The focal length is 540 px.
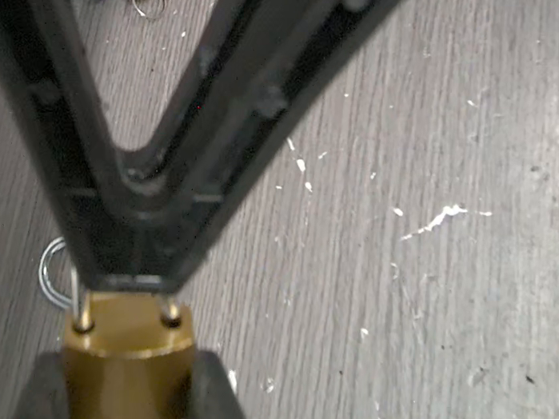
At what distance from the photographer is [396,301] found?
23.3 cm

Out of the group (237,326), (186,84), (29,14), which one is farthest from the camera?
(237,326)

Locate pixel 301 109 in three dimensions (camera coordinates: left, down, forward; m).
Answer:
(-0.002, -0.011, 0.067)

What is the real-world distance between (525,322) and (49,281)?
0.594 ft

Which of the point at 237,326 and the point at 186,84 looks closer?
the point at 186,84

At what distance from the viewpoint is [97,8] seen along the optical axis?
24.4cm

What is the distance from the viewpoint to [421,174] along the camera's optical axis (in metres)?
0.237

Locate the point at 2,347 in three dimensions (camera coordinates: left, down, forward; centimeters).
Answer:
(12.0, 5.8, 23.0)

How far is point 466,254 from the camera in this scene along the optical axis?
235 mm

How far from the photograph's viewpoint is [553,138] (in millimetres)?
239

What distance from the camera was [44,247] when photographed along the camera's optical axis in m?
0.233

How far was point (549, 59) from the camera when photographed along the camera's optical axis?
0.241 metres

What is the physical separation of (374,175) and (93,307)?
0.540 ft

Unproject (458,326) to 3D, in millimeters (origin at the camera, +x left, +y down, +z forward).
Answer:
(-59, 36, 232)

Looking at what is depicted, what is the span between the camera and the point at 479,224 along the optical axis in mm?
236

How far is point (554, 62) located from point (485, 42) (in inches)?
0.95

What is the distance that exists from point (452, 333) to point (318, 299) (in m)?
0.045

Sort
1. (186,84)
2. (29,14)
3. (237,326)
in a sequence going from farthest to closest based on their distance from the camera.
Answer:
1. (237,326)
2. (186,84)
3. (29,14)

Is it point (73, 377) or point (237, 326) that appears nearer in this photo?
point (73, 377)

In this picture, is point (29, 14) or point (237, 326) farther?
point (237, 326)

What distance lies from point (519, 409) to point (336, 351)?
58mm

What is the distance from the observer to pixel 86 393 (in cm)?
9.0

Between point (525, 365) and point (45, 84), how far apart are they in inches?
8.39
